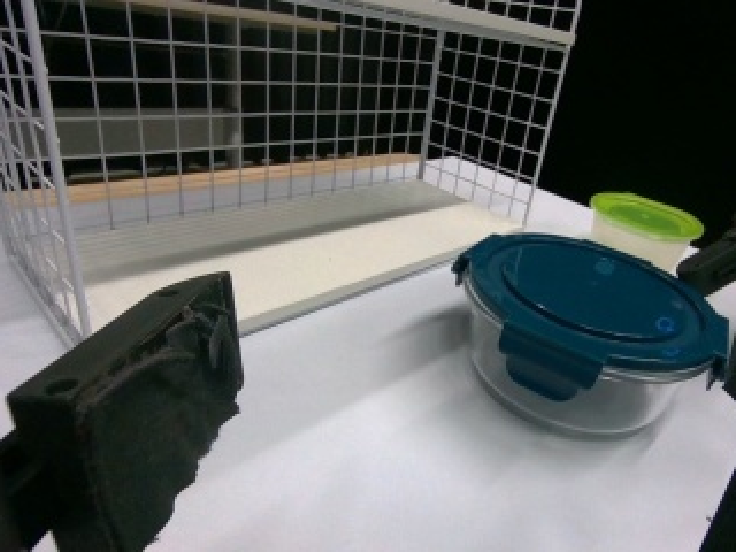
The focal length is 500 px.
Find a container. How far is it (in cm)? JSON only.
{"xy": [642, 226], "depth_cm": 44.1}
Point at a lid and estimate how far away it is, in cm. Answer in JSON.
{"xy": [596, 316], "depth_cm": 26.5}
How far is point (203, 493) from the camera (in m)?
0.208
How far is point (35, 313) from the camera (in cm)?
29.1
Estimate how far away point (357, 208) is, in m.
0.488
